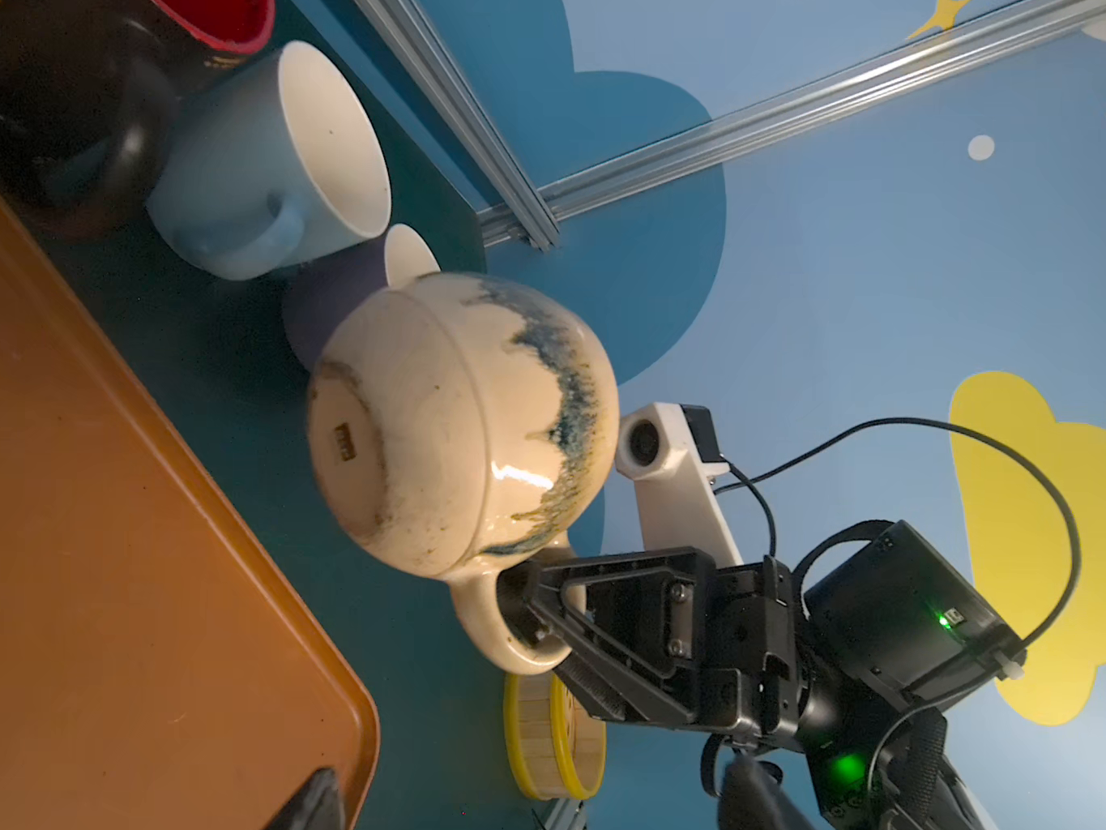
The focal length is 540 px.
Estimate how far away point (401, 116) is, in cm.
55.5
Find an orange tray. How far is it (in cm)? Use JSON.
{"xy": [60, 686], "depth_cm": 20.7}
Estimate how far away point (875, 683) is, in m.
0.242
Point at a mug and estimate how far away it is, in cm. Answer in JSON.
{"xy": [276, 189], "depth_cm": 23.9}
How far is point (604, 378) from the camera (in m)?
0.181
